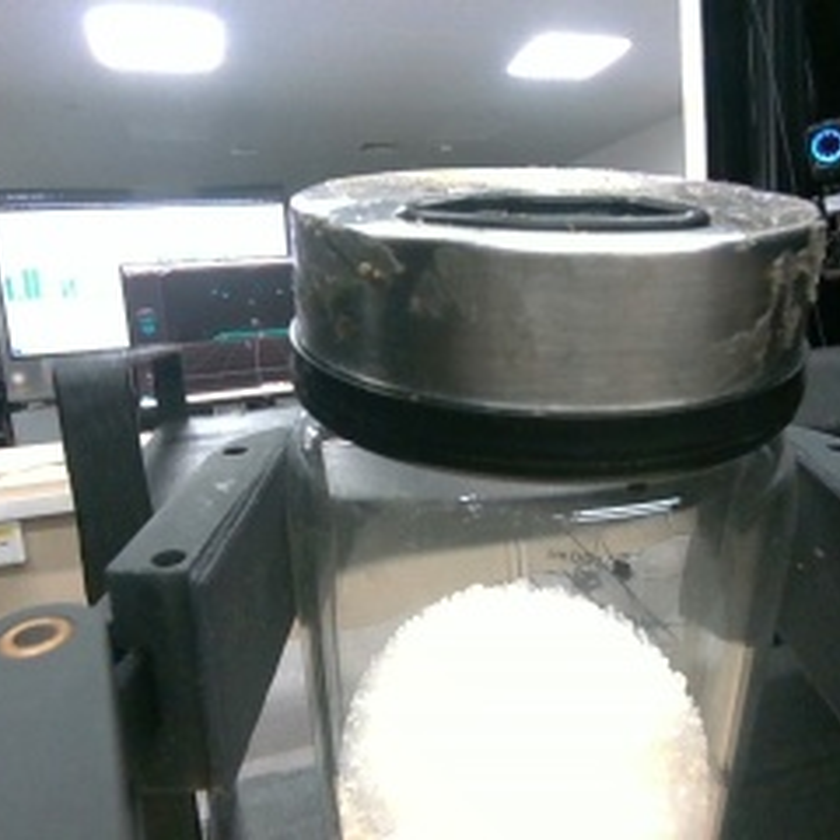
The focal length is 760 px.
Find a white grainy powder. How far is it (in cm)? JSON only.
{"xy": [526, 736], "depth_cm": 7.9}
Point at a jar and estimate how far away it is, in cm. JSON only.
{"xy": [547, 313], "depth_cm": 6.5}
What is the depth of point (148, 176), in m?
4.423
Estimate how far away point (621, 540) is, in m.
0.073
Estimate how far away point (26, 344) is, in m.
3.259
